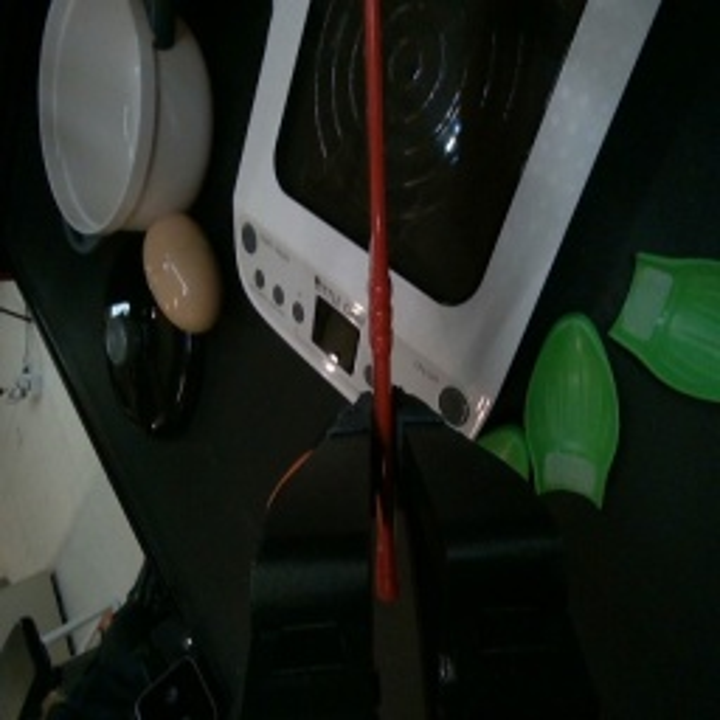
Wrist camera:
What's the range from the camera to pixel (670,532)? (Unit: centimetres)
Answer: 16.7 cm
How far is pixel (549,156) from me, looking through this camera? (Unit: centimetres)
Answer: 15.0 cm
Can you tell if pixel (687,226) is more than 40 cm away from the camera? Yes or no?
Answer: No
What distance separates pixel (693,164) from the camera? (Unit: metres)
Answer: 0.153 m
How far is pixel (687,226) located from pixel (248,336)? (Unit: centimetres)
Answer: 22.3 cm
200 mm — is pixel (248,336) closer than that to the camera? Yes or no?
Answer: No
